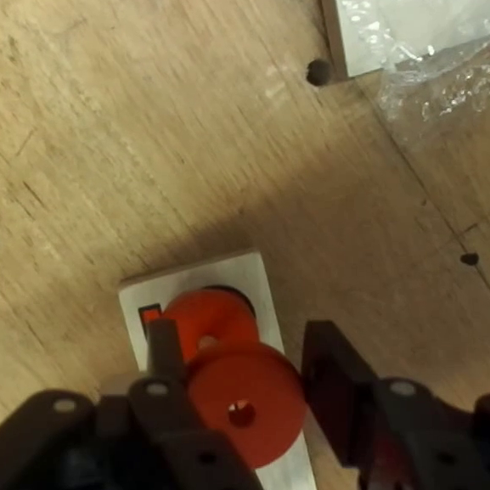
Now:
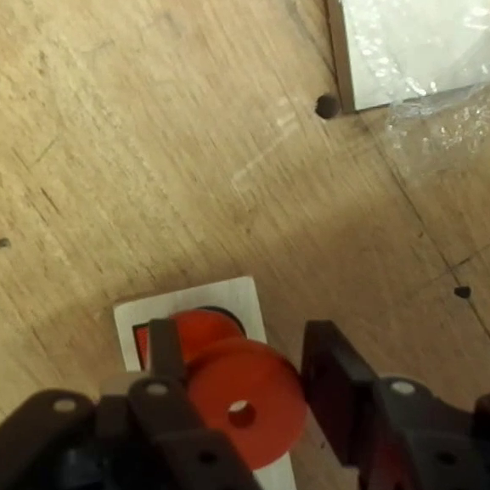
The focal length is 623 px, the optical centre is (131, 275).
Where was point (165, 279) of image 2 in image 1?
[159, 266]
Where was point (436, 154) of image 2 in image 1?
[437, 116]
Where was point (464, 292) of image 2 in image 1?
[472, 259]
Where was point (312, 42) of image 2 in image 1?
[299, 3]
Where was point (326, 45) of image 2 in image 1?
[315, 5]
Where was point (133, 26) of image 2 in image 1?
[106, 2]
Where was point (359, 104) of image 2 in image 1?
[352, 70]
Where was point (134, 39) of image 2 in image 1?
[108, 16]
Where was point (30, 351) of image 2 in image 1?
[27, 346]
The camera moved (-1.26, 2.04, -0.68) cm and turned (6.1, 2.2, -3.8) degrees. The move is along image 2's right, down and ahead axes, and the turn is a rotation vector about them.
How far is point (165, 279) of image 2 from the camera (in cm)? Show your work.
Same point in image 1: (159, 266)
Lens distortion: small
Without the rotation = (159, 266) rotated by (-6.1, -2.2, 3.8) degrees = (133, 334)
Parallax in y = 334 - 279 = 55 px
Pixels from centre = 334 - 275 = 59 px
Depth = (focal length × move down - pixels from centre × move ahead) / parallax = (623 × 2.04 - 59 × (-0.68)) / 55 = (1270.92 - (-40.12)) / 55 = 1311.04 / 55 = 23.8 cm
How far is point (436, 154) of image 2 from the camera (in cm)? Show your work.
Same point in image 1: (437, 116)
Lens distortion: small
Without the rotation = (437, 116) rotated by (-6.1, -2.2, 3.8) degrees = (410, 206)
Parallax in y = 206 - 154 = 52 px
Pixels from centre = 206 - 275 = -69 px
Depth = (focal length × move down - pixels from centre × move ahead) / parallax = (623 × 2.04 - (-69) × (-0.68)) / 52 = (1270.92 - 46.92) / 52 = 1224 / 52 = 23.5 cm
